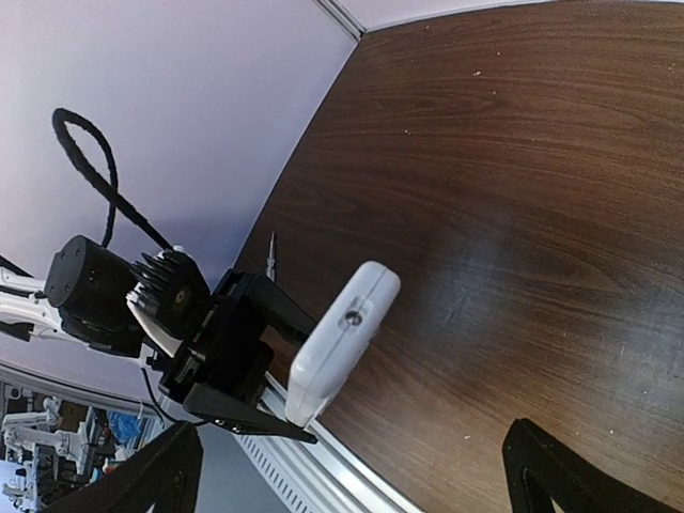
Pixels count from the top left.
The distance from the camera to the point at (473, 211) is 39 centimetres.
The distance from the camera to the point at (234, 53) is 63 centimetres.
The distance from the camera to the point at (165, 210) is 62 centimetres.
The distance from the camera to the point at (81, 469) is 90 centimetres.
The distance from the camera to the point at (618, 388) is 23 centimetres.
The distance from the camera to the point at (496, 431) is 28 centimetres.
